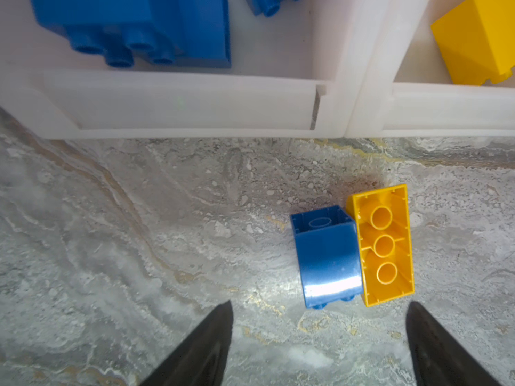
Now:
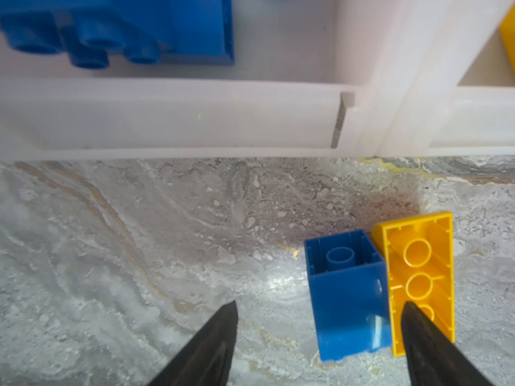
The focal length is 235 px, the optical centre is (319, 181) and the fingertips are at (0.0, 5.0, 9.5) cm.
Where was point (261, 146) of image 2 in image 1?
[254, 127]
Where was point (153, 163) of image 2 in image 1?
[160, 149]
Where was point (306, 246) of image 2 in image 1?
[292, 219]
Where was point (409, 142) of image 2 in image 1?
[367, 125]
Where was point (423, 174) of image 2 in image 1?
[386, 158]
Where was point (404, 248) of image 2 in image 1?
[371, 214]
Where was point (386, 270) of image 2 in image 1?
[356, 231]
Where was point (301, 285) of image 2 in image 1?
[288, 254]
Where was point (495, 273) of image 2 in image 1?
[448, 241]
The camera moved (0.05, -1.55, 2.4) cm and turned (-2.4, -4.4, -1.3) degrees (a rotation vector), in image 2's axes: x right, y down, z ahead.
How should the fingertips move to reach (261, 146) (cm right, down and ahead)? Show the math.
Match in image 1: (254, 127)
Lens distortion: small, but non-square pixels can throw off triangulation
Depth by eye ≈ 7.7 cm
Right of the camera = (x - centre x) · depth / focal length = (261 - 319) · 7.7 / 235 = -1.9 cm
Down from the camera = (y - centre y) · depth / focal length = (146 - 181) · 7.7 / 235 = -1.1 cm
From the fingertips = (right, down, depth) - fingertips = (-1.9, -1.1, 7.7) - (0.0, 5.0, 9.5) = (-1.9, -6.1, -1.8) cm
Is that point where the fingertips would close? no
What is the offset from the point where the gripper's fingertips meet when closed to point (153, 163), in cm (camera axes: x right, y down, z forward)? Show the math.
Match in image 1: (160, 149)
Lens distortion: small
Corrected for the turn = (160, 149) rotated by (2.4, 4.4, 1.3) degrees = (185, 137)
Parallax in x = 185 - 153 = 32 px
Pixels from centre = 185 - 319 = -134 px
Depth = (focal length · move right - pixels from centre · move ahead) / parallax = (235 · 0.05 - (-134) · 2.4) / 32 = (11.75 - (-321.6)) / 32 = 333.35 / 32 = 10.4 cm
Right of the camera = (x - centre x) · depth / focal length = (153 - 319) · 10.4 / 235 = -7.3 cm
Down from the camera = (y - centre y) · depth / focal length = (163 - 181) · 10.4 / 235 = -0.8 cm
From the fingertips = (right, down, depth) - fingertips = (-7.3, -0.8, 10.4) - (0.0, 5.0, 9.5) = (-7.3, -5.8, 0.9) cm
Is that point where the fingertips would close? no
